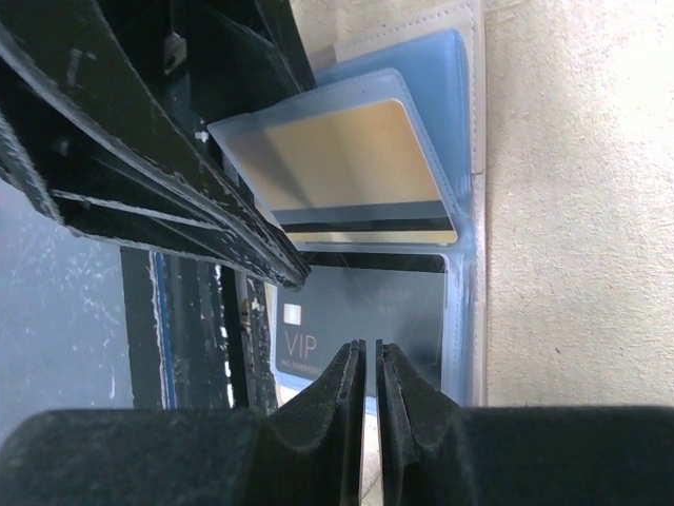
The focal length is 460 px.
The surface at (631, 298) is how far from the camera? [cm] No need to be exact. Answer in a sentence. It's 12 centimeters away.
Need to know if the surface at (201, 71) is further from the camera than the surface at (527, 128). yes
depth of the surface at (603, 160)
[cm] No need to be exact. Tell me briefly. 13 centimeters.
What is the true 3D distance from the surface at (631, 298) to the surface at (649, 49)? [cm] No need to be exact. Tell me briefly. Straight line: 7 centimeters.
